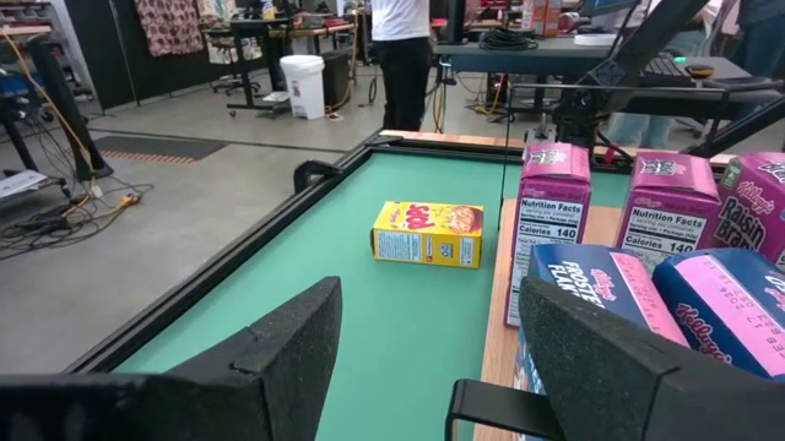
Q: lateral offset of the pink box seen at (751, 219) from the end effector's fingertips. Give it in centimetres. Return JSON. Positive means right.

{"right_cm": 20.8}

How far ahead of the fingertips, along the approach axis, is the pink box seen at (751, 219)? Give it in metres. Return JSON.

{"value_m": 0.132}

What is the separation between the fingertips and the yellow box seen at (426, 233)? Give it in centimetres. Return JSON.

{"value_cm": 32.1}

